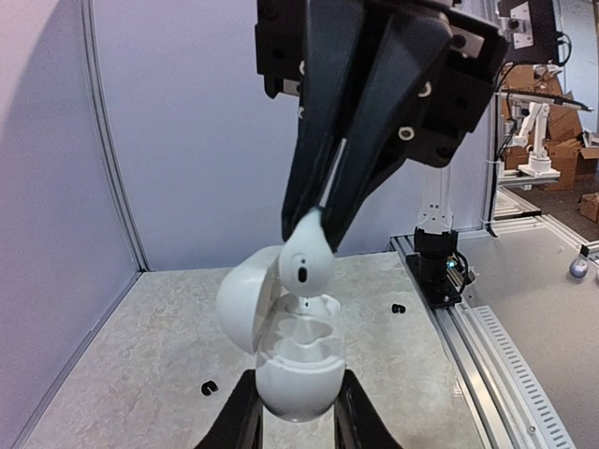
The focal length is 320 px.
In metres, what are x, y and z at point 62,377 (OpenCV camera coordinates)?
(-0.472, 0.317, 0.466)

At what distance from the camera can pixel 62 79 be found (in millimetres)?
567

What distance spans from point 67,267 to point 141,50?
55.9 centimetres

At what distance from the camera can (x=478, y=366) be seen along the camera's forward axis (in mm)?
410

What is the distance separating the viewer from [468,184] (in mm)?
775

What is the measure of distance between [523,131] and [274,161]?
1.07 meters

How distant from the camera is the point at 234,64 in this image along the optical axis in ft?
2.24

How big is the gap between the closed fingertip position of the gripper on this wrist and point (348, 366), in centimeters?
42.6

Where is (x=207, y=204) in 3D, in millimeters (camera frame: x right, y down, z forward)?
(-238, -42, 822)

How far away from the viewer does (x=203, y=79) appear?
0.70 m

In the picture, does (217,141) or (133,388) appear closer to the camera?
(133,388)

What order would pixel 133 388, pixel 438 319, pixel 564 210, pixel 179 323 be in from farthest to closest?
1. pixel 564 210
2. pixel 179 323
3. pixel 438 319
4. pixel 133 388

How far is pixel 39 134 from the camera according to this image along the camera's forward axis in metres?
0.51

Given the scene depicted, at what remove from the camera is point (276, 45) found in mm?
120

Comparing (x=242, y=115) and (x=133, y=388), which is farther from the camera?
(x=242, y=115)

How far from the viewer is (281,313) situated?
8.1cm

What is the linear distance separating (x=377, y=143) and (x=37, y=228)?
693 mm

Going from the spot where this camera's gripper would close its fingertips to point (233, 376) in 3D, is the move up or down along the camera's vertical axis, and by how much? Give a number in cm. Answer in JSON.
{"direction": "down", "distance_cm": 20.5}

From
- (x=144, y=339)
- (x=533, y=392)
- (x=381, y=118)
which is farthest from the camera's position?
(x=144, y=339)

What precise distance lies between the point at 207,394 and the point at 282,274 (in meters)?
0.47

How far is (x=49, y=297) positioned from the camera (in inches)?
19.89

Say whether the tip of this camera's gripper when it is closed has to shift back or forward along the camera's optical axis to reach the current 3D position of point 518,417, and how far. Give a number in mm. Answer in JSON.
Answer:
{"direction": "forward", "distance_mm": 212}

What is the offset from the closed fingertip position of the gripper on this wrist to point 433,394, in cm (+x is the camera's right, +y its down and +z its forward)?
(19.8, 20.0, 29.3)

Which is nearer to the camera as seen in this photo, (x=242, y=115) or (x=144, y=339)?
(x=144, y=339)

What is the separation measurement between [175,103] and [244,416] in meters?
0.79

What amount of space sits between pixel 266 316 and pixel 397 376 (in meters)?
0.44

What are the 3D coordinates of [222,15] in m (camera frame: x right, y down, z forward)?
(-0.177, -0.486, 0.635)
